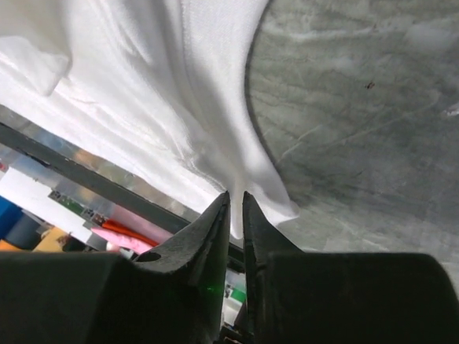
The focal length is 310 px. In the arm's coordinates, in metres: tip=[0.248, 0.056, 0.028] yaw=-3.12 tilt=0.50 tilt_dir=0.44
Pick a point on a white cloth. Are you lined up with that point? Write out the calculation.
White cloth: pixel (101, 60)
Where the gripper would land: (239, 194)
Error right in the image ≈ -0.062 m
Error up in the image ≈ 0.055 m
Image right, in the arm's axes = (cos(yaw), sin(yaw)) = (cos(-3.12), sin(-3.12)) = (-1.000, -0.022)
Image up, in the arm's axes = (-sin(yaw), cos(yaw)) = (0.022, -1.000)
Move = error right · image right + error up · image up = -0.062 · (-1.000, -0.022) + 0.055 · (0.022, -1.000) = (0.063, -0.054) m
Goal = tip + move = (0.248, 0.056) + (0.063, -0.054) = (0.311, 0.002) m
Distance to move = √(0.063² + (-0.054)²) = 0.083 m
Lined up (within 0.02 m)? 0.083 ≥ 0.02, so no
